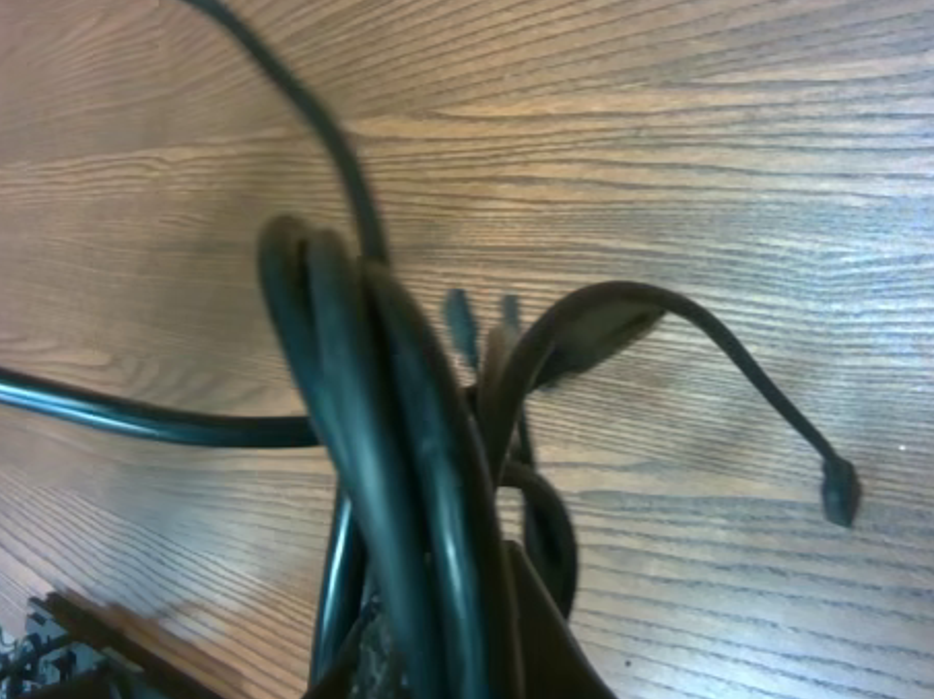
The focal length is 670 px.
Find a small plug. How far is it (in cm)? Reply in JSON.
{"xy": [844, 493], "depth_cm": 24.3}
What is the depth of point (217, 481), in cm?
44.2
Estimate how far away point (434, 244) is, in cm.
35.4
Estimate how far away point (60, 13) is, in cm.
61.0
